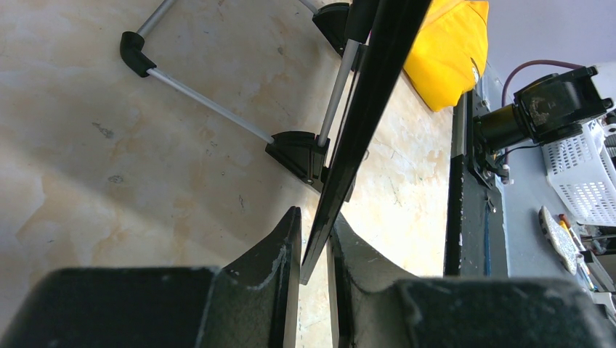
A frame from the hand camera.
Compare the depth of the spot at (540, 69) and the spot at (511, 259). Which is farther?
spot at (540, 69)
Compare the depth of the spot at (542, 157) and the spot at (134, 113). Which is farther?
spot at (542, 157)
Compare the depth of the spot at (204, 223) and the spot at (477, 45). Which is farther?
spot at (477, 45)
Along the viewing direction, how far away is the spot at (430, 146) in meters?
0.399
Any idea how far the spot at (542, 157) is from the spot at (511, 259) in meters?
0.502
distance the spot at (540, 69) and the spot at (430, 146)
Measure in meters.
0.503
